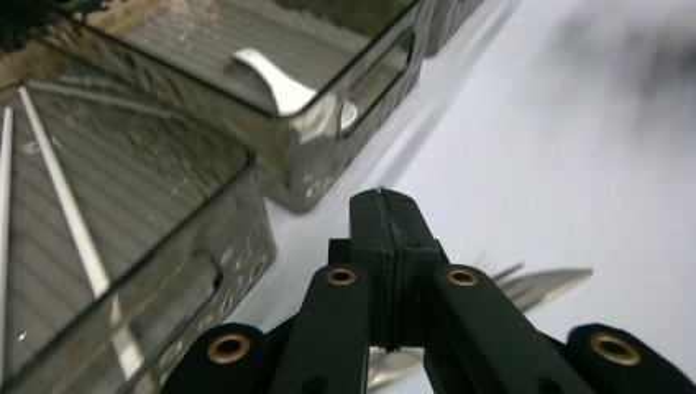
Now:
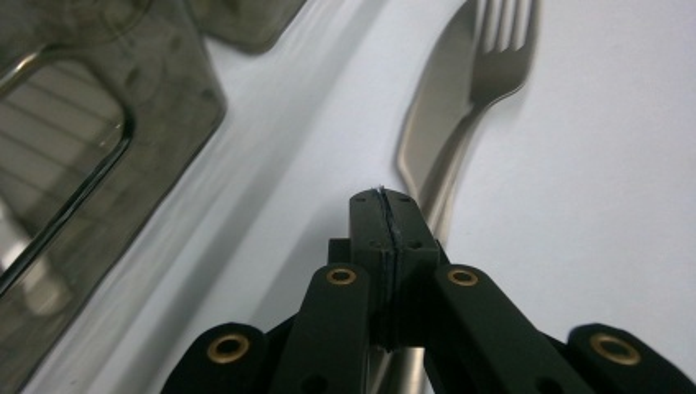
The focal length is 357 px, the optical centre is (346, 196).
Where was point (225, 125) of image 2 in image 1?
[274, 266]
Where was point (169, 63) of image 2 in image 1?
[248, 241]
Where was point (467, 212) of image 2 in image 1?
hidden
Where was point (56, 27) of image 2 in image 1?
[200, 243]
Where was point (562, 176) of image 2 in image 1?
hidden
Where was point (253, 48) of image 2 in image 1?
[300, 209]
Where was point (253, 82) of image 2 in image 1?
[297, 235]
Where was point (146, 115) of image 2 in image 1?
[229, 272]
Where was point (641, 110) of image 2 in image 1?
[589, 281]
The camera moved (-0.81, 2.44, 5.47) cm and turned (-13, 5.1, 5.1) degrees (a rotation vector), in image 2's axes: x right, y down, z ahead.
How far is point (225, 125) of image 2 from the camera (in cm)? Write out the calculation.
Same point in image 1: (274, 266)
Lens distortion: small
With the camera's turn undone = (274, 266) rotated by (13, -5.1, -5.1) degrees = (245, 192)
Shift in y = 192 − 125 = 67 px
Pixels from centre = 192 − 196 = -4 px
Depth = (focal length × move down − pixels from centre × move ahead) ÷ shift = (357 × 2.44 − (-4) × 5.47) ÷ 67 = (871.08 − (-21.88)) ÷ 67 = 892.96 ÷ 67 = 13.3 cm
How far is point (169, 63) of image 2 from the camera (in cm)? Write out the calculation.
Same point in image 1: (248, 241)
Lens distortion: small
With the camera's turn undone = (248, 241) rotated by (13, -5.1, -5.1) degrees = (214, 170)
Shift in y = 170 − 63 = 107 px
Pixels from centre = 170 − 196 = -26 px
Depth = (focal length × move down − pixels from centre × move ahead) ÷ shift = (357 × 2.44 − (-26) × 5.47) ÷ 107 = (871.08 − (-142.22)) ÷ 107 = 1013.3 ÷ 107 = 9.5 cm
